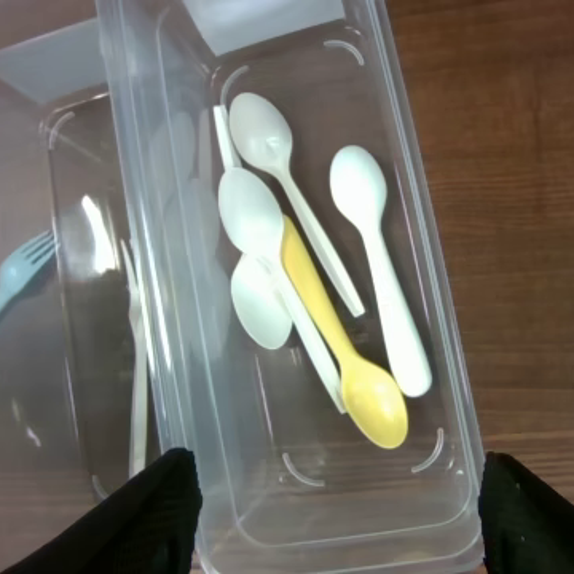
Operator: left or right to line up w/ the yellow spoon at [372, 397]?
Robot: Right
Operator: Is the tool tip closer to the light blue fork or the white spoon at [354, 176]?
Robot: The white spoon
Operator: Along the approach axis, how far is the yellow spoon at [372, 397] ahead of the jaws? Roughly is fine.
Robot: About 0.17 m
